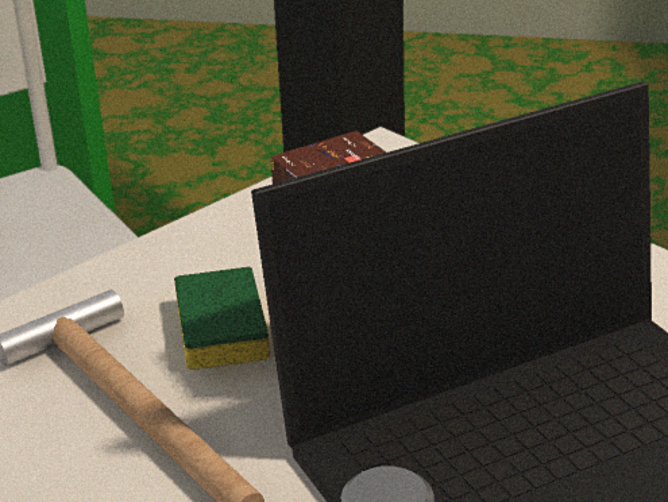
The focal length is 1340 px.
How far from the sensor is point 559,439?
98.1 centimetres

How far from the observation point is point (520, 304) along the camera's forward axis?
3.412 ft

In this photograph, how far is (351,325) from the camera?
0.975 metres

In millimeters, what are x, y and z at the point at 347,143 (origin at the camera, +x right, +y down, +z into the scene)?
(10, -82, 1027)

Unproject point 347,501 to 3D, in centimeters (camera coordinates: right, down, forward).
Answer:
(0.8, 14.2, 75.5)

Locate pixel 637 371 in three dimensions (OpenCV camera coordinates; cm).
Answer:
(23.7, 9.4, 104.6)

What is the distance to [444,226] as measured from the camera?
98.4cm

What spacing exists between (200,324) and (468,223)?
248mm

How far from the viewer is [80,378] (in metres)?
1.087

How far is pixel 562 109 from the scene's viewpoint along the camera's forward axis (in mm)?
1000

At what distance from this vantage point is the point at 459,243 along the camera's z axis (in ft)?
3.265

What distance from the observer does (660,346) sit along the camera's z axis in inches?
42.32

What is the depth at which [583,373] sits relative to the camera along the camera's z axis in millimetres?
1047
